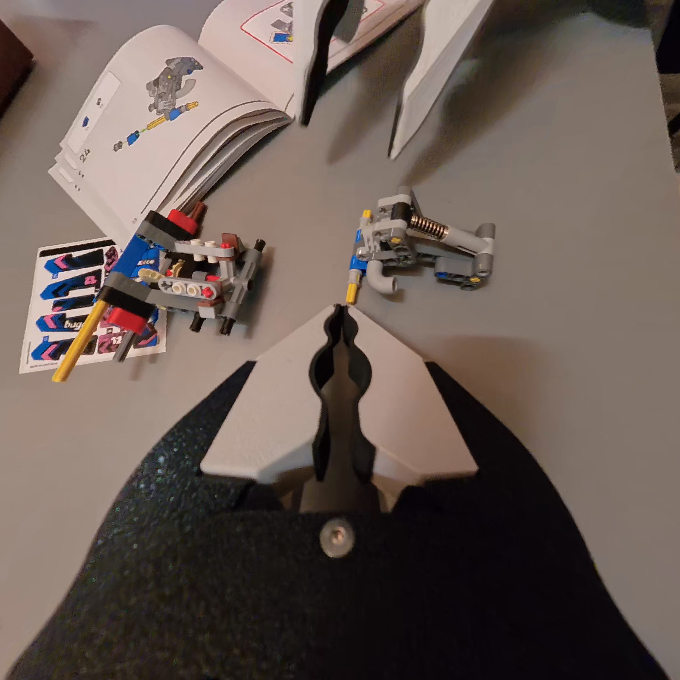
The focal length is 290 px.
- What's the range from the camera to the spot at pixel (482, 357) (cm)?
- Roughly 14.2 cm.
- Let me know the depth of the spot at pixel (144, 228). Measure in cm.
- About 15.1 cm from the camera.
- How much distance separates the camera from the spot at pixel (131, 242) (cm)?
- 15.2 cm from the camera.
